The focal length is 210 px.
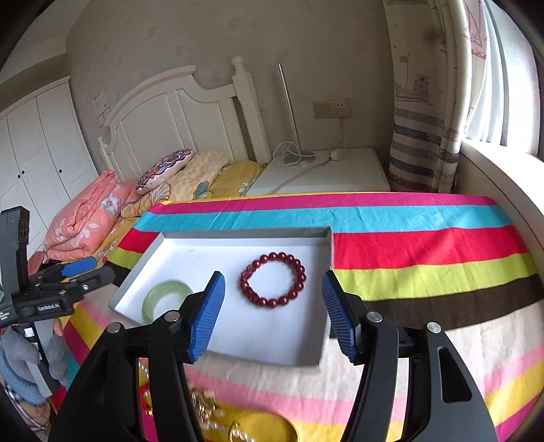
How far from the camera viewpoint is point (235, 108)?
0.93 metres

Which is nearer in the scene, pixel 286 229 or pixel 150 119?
pixel 286 229

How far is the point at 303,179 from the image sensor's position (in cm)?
75.1

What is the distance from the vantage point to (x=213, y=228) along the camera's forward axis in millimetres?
366

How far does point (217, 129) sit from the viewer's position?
1016 mm

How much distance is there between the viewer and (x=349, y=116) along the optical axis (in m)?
0.83

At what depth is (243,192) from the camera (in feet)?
2.68

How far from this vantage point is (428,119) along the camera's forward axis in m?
0.46

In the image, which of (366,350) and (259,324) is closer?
(366,350)

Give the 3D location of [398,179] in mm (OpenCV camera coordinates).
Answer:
(435, -159, 626)

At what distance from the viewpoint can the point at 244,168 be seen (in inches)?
38.85

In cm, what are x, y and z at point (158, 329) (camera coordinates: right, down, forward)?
(-4.3, 3.9, 6.3)

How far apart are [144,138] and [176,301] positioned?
1381 mm

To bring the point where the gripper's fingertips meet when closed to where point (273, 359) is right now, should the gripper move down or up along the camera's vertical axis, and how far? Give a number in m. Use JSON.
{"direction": "down", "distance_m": 0.088}

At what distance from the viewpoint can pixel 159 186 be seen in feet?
2.88

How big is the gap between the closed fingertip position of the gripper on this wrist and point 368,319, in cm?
6.9

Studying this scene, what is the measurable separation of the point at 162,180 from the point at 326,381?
39.30 inches

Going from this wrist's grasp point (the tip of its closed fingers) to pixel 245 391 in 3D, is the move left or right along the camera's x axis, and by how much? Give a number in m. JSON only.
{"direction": "left", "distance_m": 0.026}

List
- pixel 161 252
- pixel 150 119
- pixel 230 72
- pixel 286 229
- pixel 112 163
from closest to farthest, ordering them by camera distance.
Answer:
pixel 286 229, pixel 161 252, pixel 230 72, pixel 150 119, pixel 112 163

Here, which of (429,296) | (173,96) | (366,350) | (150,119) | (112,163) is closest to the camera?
(366,350)

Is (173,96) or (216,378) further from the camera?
(173,96)

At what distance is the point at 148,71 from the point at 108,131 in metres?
0.70

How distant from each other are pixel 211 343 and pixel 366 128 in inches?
39.55

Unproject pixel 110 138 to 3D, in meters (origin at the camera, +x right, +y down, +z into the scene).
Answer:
(-1.374, -0.729, 1.257)

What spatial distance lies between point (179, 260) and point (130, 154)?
1.50 meters

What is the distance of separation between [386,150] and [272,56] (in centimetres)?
70.3

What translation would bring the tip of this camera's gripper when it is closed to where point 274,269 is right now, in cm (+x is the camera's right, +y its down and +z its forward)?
(0.0, 1.9, 12.5)
